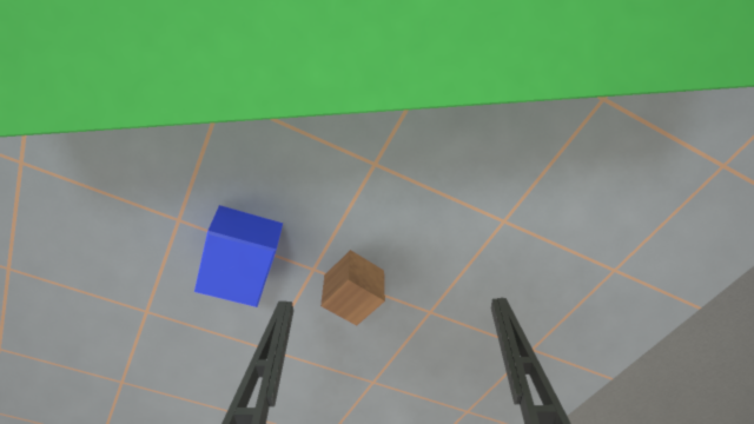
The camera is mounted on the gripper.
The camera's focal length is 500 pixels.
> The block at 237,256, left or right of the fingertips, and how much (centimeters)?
left 5.5 centimetres
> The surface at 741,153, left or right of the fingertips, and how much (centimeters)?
right 12.3 centimetres
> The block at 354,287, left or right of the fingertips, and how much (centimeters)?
left 1.4 centimetres
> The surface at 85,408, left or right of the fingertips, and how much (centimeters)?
left 15.7 centimetres
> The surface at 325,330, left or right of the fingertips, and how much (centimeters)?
left 2.8 centimetres
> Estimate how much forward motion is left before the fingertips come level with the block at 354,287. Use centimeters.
2.5 centimetres
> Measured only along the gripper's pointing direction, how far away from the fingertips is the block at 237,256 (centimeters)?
2.5 centimetres
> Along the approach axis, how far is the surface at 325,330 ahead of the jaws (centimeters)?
4.3 centimetres
